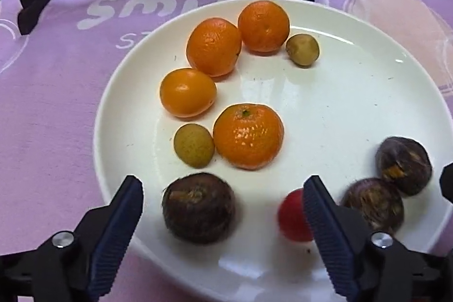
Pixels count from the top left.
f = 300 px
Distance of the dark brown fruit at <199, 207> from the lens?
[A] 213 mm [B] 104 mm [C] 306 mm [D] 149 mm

[D]

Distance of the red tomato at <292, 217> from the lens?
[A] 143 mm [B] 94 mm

[A]

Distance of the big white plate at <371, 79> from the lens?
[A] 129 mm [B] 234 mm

[B]

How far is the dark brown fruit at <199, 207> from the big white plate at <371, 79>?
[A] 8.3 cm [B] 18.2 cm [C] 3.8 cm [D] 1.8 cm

[B]

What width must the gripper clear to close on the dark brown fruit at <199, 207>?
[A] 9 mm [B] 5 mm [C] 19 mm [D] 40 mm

[D]

